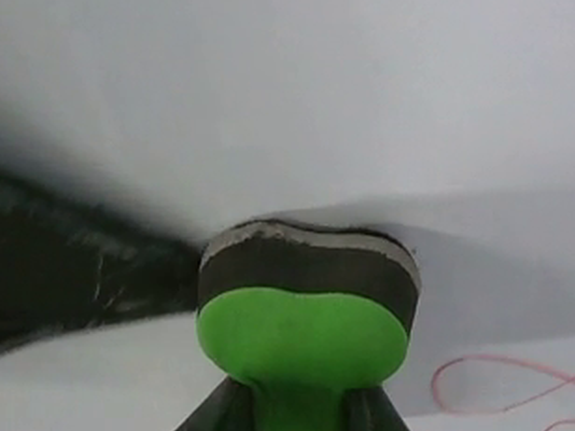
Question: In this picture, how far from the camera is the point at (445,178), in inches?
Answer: 4.9 in

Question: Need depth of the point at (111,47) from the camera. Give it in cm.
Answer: 11.0 cm

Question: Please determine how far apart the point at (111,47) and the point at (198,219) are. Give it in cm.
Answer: 3.3 cm

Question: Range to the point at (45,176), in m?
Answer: 0.125 m

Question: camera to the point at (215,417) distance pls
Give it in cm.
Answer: 11.2 cm

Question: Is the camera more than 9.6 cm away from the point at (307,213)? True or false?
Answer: True

